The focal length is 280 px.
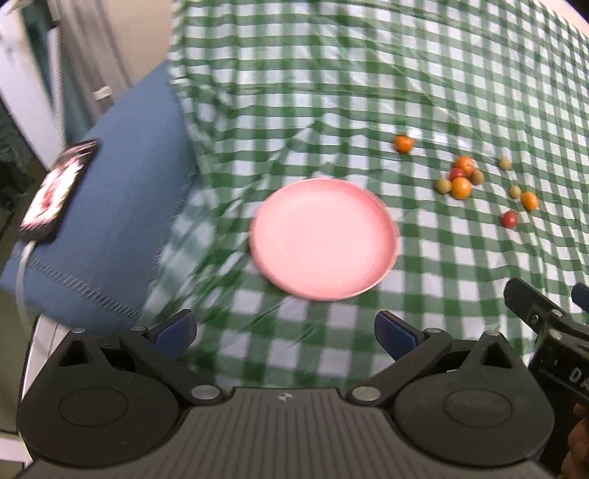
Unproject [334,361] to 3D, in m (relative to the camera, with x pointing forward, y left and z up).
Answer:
(0.296, -0.055, -0.135)

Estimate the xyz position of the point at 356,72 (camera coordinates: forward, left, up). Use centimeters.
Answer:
(49.1, -15.0, 37.2)

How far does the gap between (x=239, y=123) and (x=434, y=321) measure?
1.593ft

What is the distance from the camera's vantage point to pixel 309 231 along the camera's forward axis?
0.387 metres

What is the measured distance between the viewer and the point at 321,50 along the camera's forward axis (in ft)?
1.571

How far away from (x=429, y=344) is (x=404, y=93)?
0.579 metres

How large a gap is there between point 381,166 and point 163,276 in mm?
400

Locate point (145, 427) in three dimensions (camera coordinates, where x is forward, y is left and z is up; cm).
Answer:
(4.2, 3.0, -3.8)

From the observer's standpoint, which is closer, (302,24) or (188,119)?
(188,119)

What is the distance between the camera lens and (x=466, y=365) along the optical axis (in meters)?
0.063

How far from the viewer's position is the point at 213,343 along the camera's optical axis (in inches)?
12.14

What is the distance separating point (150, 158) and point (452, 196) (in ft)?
1.600

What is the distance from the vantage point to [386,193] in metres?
0.431

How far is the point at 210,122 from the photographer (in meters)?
0.450

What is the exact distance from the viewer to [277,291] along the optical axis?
0.343 metres

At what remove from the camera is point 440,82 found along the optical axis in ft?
1.501

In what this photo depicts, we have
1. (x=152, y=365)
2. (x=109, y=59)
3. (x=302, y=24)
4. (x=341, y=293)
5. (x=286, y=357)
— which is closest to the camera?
(x=152, y=365)

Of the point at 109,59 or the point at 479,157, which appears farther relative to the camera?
the point at 109,59

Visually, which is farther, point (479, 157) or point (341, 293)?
point (479, 157)

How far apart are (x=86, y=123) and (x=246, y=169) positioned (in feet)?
1.991

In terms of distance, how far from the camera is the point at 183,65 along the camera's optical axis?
1.371 ft

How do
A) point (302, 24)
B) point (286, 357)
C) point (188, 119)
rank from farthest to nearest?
1. point (302, 24)
2. point (188, 119)
3. point (286, 357)

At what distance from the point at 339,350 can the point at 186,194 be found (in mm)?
321
